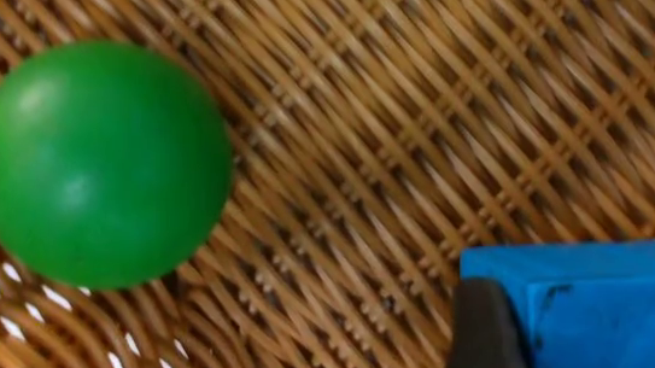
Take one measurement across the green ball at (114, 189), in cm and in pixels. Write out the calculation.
True size ≈ 4.3 cm
Edge pixels: (114, 44), (114, 288)
Size in pixels = 288 - 44 = 244 px
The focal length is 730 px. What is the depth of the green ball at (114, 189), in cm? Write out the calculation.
Depth = focal length * true size / size in pixels = 730 * 4.3 / 244 = 12.9 cm
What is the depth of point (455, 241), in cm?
16.0
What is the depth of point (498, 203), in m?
0.16
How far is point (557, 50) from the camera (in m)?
0.16
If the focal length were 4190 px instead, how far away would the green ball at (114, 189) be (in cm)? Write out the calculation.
Depth = focal length * true size / size in pixels = 4190 * 4.3 / 244 = 73.8 cm
